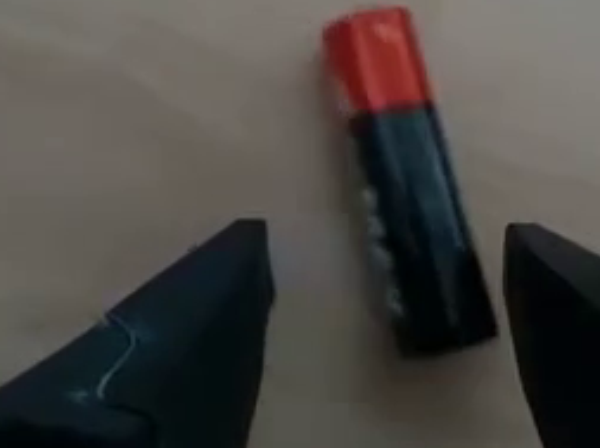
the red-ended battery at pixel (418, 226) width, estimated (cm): 1.3
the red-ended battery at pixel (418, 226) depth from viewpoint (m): 0.105
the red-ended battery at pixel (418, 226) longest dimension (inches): 1.9
